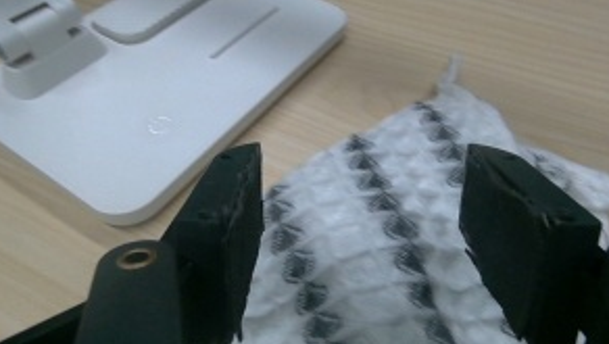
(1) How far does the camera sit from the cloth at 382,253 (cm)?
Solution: 15.3cm
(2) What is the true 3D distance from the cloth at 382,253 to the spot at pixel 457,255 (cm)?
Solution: 2.5cm
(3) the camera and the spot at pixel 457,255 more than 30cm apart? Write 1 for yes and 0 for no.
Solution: 0
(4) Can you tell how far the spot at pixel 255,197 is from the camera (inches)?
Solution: 3.6in
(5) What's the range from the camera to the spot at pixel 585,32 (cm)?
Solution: 26.0cm
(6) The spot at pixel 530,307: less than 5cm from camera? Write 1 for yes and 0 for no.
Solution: 0
